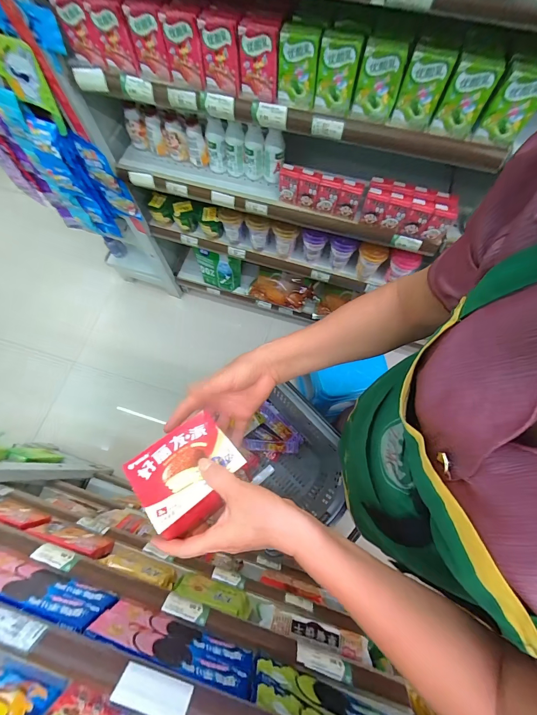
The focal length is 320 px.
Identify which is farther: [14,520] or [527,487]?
[14,520]

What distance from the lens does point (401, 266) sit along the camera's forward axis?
3.095 ft

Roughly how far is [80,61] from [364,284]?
0.864 metres

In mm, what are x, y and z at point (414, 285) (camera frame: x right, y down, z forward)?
(182, -90, 399)

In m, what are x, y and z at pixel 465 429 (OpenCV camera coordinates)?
(0.126, 0.046, 0.207)

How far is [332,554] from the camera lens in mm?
291

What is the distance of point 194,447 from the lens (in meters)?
0.354

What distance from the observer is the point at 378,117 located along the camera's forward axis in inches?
23.48

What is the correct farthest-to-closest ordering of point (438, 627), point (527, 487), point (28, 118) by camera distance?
point (28, 118), point (438, 627), point (527, 487)

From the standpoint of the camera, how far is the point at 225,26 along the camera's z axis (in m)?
0.517

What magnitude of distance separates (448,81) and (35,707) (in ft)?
3.030

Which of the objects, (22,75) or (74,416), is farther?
(74,416)

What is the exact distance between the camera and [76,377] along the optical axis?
4.581 feet

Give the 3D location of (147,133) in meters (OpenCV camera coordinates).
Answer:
(-0.314, -0.582, 0.834)

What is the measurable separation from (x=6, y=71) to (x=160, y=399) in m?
1.096

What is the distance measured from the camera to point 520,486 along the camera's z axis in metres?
0.191

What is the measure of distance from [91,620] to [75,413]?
46.75 inches

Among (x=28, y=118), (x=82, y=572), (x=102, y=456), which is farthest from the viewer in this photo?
(x=102, y=456)

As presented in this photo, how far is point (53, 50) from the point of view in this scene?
592mm

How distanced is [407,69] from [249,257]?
65.7 cm

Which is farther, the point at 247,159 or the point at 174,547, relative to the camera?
the point at 247,159

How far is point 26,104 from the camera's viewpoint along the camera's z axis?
2.314 feet

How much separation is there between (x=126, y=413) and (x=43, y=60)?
1.205 m
